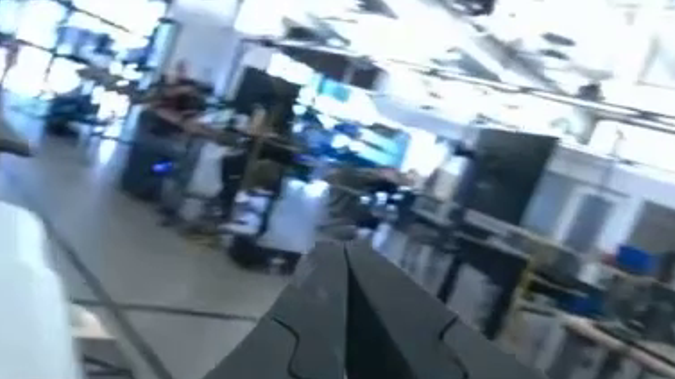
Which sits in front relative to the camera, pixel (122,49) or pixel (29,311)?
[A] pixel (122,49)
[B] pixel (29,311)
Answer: [B]
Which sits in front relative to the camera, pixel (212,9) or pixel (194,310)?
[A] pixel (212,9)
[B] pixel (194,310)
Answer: [B]
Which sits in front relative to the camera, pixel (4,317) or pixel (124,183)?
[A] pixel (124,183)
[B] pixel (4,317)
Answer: [B]
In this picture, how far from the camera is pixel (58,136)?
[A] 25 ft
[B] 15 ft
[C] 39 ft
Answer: [B]
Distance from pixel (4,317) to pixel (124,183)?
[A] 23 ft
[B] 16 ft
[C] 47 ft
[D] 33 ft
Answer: [B]
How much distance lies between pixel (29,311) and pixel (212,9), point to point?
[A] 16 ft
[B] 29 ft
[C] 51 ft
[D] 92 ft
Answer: [A]
